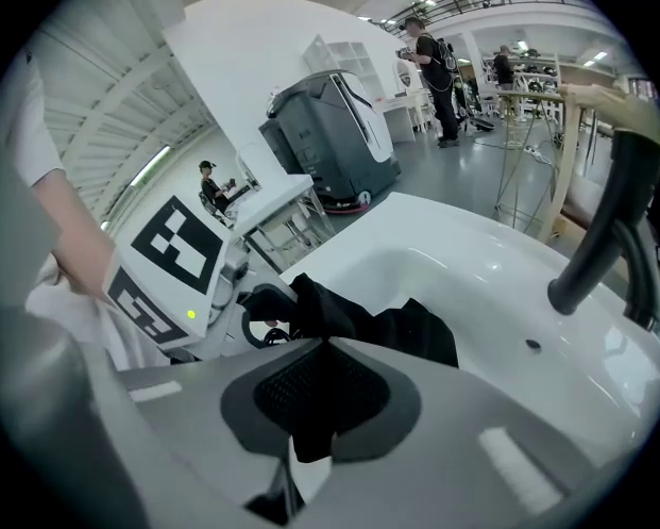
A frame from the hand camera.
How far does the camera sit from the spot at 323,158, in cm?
105.3cm.
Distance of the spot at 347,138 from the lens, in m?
0.967m.
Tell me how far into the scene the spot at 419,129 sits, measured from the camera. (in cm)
225.1cm.
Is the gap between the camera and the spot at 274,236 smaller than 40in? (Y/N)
N.
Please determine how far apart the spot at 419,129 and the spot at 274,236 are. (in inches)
127.2in.
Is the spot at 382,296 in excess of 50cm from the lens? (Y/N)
N.
